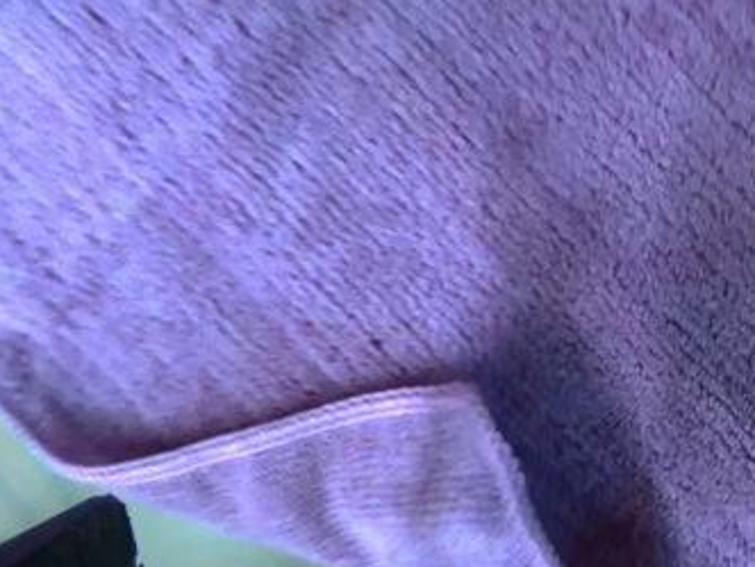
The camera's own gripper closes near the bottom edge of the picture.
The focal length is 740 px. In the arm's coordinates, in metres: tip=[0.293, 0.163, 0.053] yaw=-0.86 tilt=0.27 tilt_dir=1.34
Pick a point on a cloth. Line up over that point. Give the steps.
Cloth: at (505, 233)
Spot straight below the gripper: (532, 393)
Offset right in the picture ≈ -0.007 m
Offset up in the picture ≈ 0.034 m
Picture right, in the arm's axes = (cos(yaw), sin(yaw)) = (cos(-0.86), sin(-0.86)) = (0.652, -0.758)
Picture up, in the arm's axes = (-sin(yaw), cos(yaw)) = (0.758, 0.652)
Move = offset right * picture right + offset up * picture up = -0.007 * (0.652, -0.758) + 0.034 * (0.758, 0.652) = (0.021, 0.027) m
Goal = tip + move = (0.293, 0.163) + (0.021, 0.027) = (0.314, 0.190) m
Length of the move = sqrt(0.021^2 + 0.027^2) = 0.034 m
Already lined up (within 0.02 m)? 0.034 >= 0.02, so no
